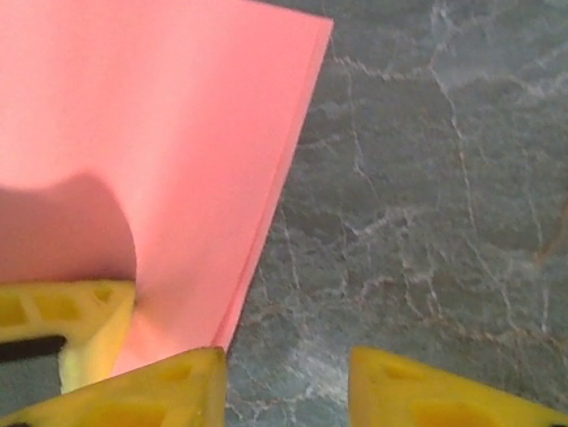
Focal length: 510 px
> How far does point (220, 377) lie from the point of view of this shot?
Approx. 8.9 cm
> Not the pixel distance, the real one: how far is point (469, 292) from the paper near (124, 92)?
Approx. 9.0 cm
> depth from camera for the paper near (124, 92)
Approx. 12.2 cm
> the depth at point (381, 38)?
Approx. 10.9 cm
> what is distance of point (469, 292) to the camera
Approx. 10.4 cm
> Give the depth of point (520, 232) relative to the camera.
Approx. 9.8 cm
